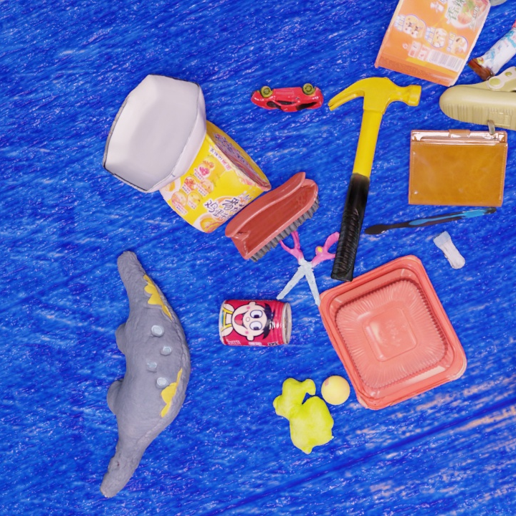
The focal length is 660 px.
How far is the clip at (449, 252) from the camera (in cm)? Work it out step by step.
Edges: (438, 234), (462, 267)
Real span ~ 5.7 cm
Span in pixels = sqrt((462 - 438)**2 + (267 - 234)**2) = 41 px
Distance = focal length * real span / span in pixels = 660 * 5.7 / 41 = 91.8 cm
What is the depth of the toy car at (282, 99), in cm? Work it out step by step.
Edges: (251, 100), (323, 96)
Real span ~ 10.5 cm
Span in pixels = sqrt((323 - 251)**2 + (100 - 96)**2) = 72 px
Distance = focal length * real span / span in pixels = 660 * 10.5 / 72 = 96.2 cm
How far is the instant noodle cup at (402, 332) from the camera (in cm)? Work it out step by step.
Edges: (364, 273), (419, 394)
Real span ~ 18.2 cm
Span in pixels = sqrt((419 - 364)**2 + (394 - 273)**2) = 133 px
Distance = focal length * real span / span in pixels = 660 * 18.2 / 133 = 90.3 cm
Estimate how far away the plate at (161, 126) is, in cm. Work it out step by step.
Edges: (185, 80), (132, 186)
Real span ~ 16.7 cm
Span in pixels = sqrt((185 - 132)**2 + (186 - 80)**2) = 119 px
Distance = focal length * real span / span in pixels = 660 * 16.7 / 119 = 92.6 cm
